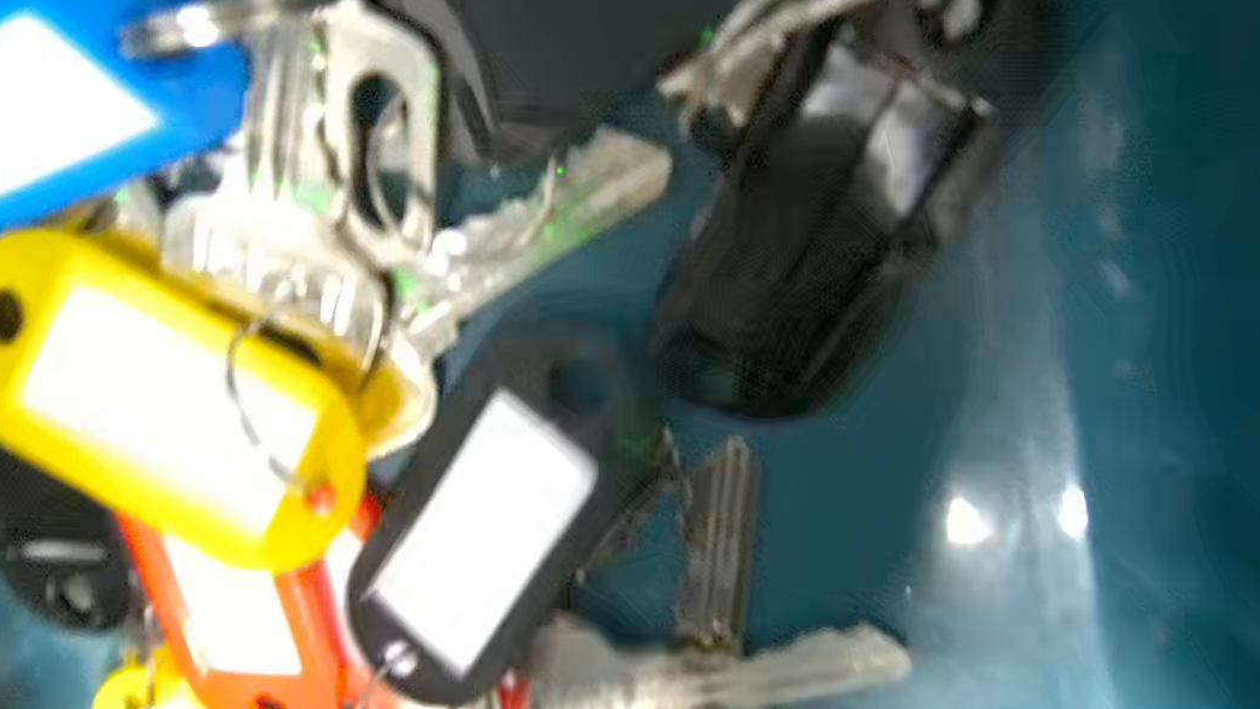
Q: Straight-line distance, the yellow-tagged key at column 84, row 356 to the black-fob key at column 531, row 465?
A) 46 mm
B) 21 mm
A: A
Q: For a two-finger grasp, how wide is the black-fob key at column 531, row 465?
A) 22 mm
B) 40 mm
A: A
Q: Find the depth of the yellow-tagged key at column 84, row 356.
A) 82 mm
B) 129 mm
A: A
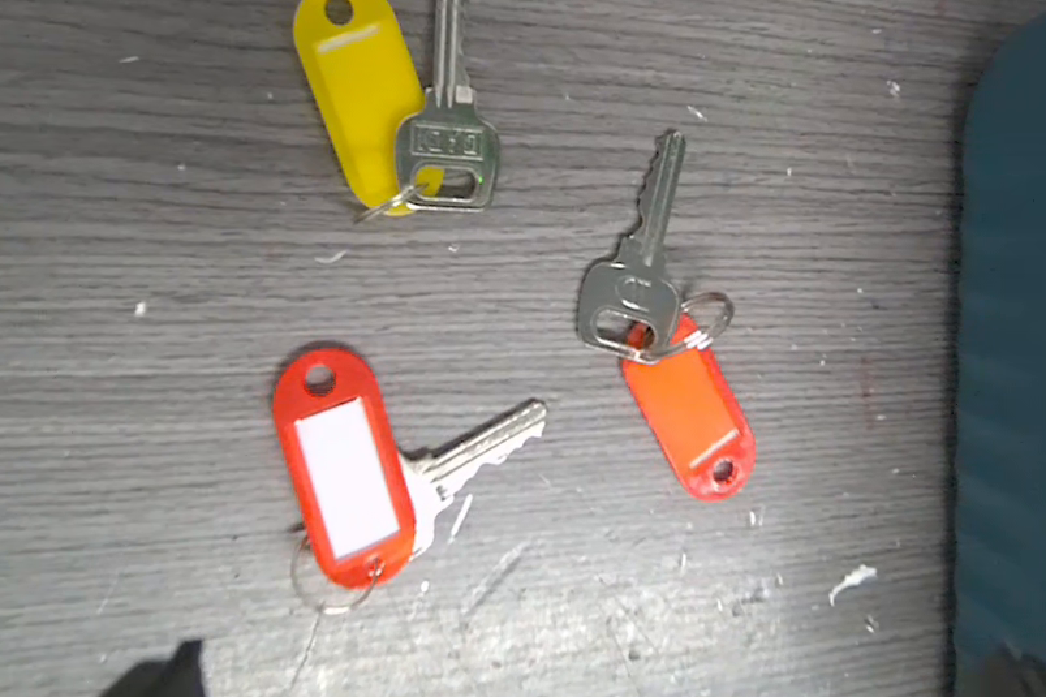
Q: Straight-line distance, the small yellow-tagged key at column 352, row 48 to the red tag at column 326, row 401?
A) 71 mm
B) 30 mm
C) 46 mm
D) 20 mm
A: A
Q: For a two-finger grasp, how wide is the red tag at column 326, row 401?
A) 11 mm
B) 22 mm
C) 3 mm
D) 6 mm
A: B
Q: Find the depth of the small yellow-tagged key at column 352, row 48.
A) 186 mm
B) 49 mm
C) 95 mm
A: A
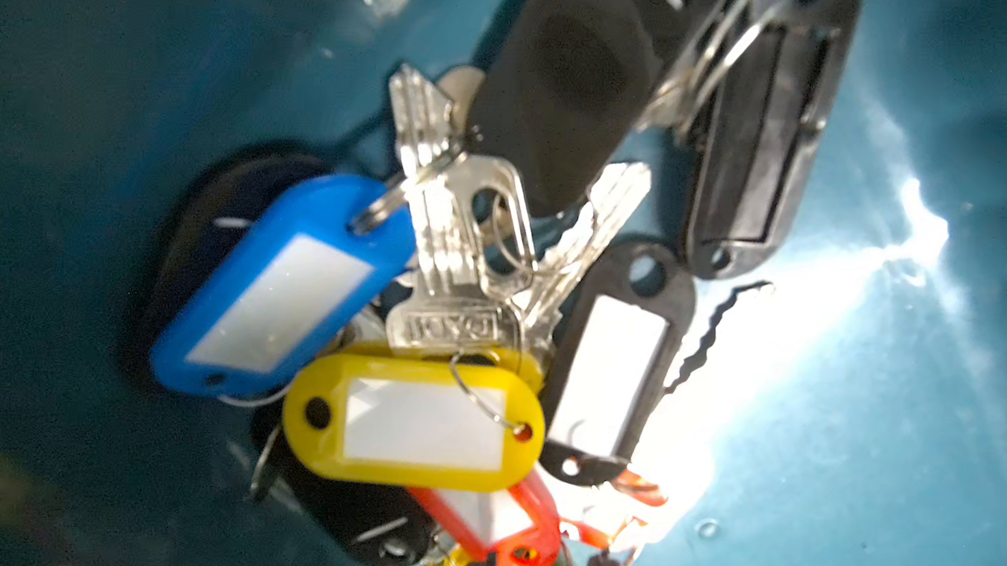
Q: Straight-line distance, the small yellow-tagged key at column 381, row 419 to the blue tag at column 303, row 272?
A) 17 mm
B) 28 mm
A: B
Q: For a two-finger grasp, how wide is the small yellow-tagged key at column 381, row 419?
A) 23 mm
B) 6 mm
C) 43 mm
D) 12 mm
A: A
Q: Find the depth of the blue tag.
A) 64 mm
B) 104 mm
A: A
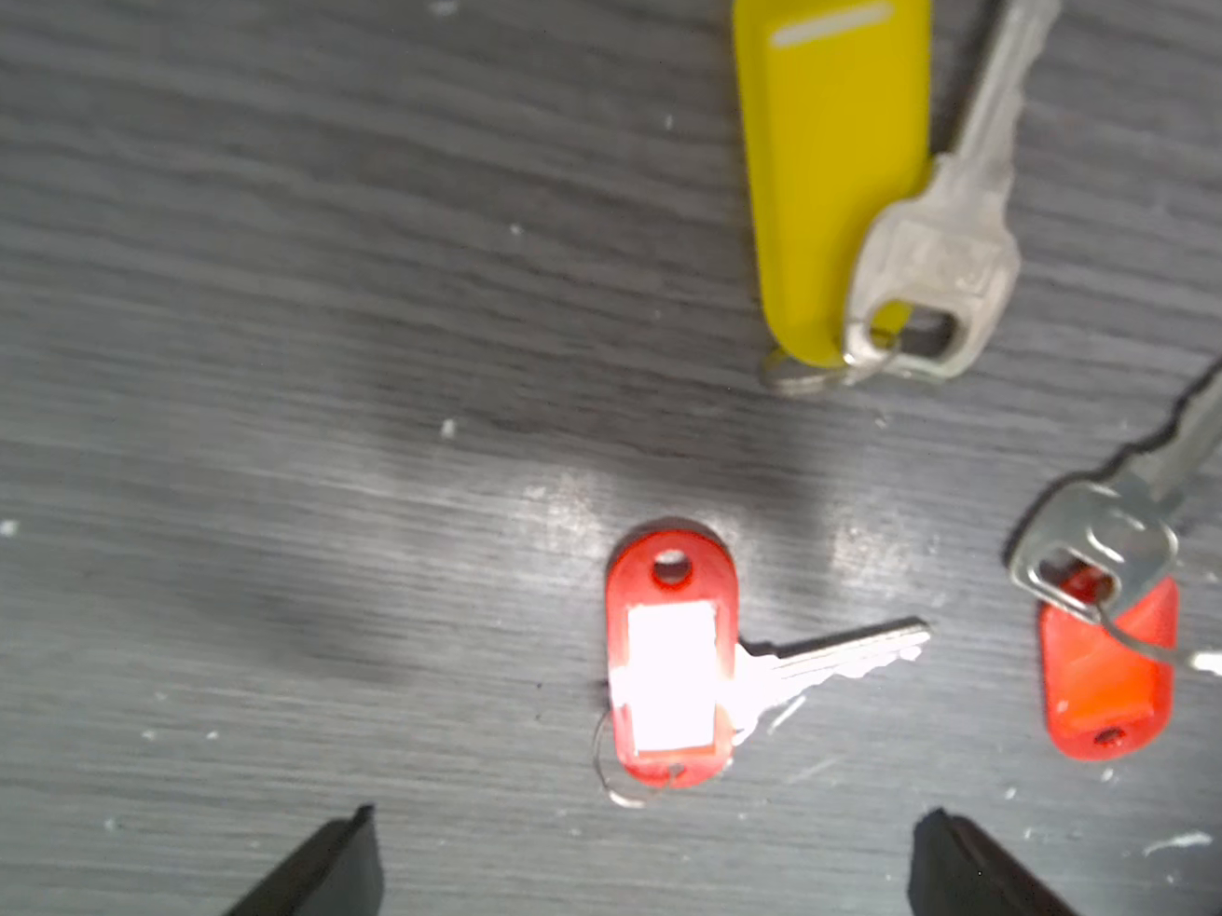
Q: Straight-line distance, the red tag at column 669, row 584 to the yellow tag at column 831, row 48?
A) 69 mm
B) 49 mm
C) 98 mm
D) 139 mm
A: A
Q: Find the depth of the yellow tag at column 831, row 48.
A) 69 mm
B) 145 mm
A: A
